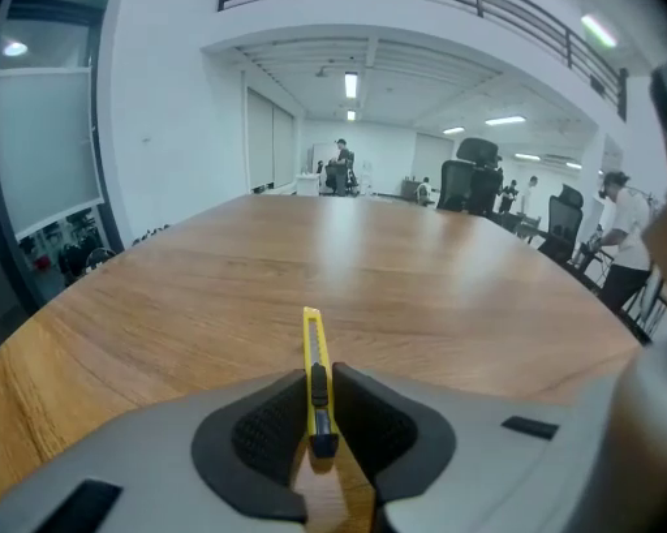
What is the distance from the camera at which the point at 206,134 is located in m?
1.83

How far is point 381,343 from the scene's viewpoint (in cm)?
15.4

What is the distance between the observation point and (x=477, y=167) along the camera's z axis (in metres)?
1.16

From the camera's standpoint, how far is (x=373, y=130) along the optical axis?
17.103ft

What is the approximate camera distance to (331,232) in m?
0.37

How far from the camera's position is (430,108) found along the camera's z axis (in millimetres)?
3624

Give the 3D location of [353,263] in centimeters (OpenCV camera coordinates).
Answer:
(2.8, -0.4, 27.0)

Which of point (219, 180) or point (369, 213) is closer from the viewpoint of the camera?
point (369, 213)

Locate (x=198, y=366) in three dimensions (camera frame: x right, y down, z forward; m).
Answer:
(-0.096, 0.073, 0.113)

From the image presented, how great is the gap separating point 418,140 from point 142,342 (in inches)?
278.31

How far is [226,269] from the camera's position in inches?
9.06

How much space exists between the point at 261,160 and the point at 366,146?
3344mm

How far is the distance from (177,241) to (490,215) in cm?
195.6

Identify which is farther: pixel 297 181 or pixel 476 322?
pixel 297 181

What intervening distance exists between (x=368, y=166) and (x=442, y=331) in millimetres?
6411

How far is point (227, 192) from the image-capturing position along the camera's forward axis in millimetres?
2510
